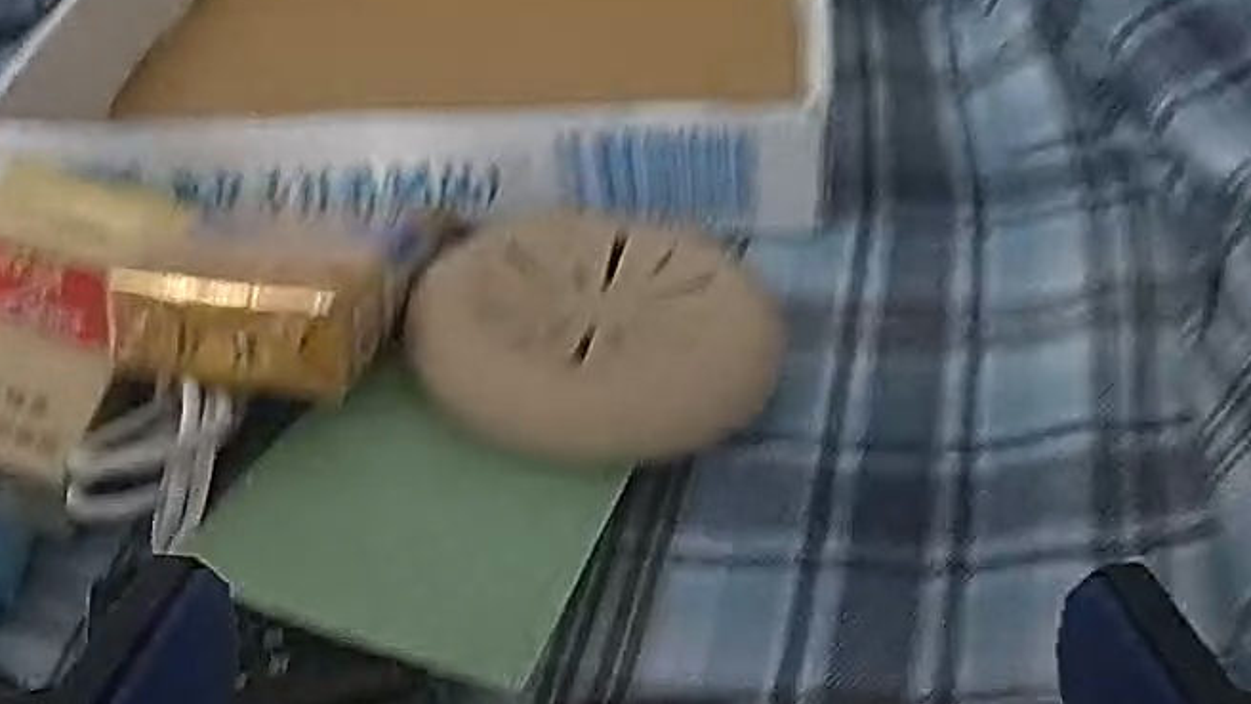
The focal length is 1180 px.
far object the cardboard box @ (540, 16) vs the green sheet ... the cardboard box
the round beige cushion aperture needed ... 77 millimetres
